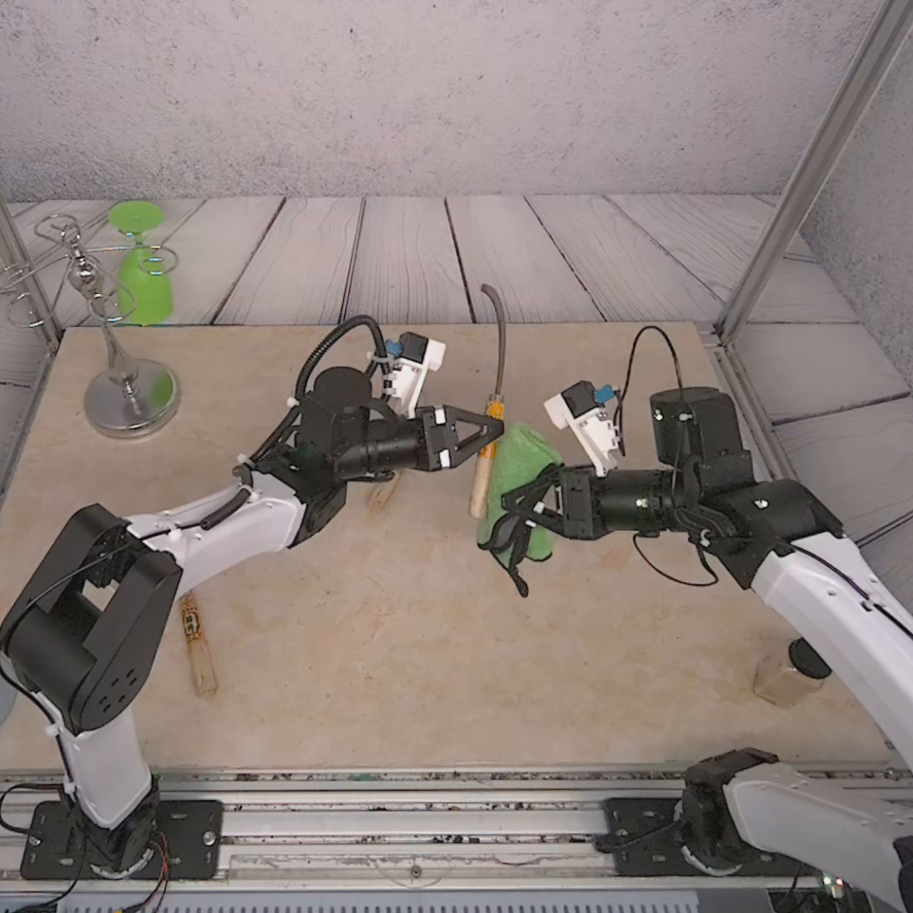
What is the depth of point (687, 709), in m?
0.838
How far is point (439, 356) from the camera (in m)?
0.760
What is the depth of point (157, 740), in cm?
81.8
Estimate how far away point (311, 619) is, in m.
0.910
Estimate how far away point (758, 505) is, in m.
0.546
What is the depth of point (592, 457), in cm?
67.0
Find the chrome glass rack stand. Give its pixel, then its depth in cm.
(136, 400), 113.5 cm
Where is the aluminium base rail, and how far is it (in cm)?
(524, 830), 76.2 cm
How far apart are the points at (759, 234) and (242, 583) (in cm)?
94.9
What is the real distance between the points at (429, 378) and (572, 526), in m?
0.204
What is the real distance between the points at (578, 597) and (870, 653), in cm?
47.8
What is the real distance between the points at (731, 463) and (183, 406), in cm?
80.3
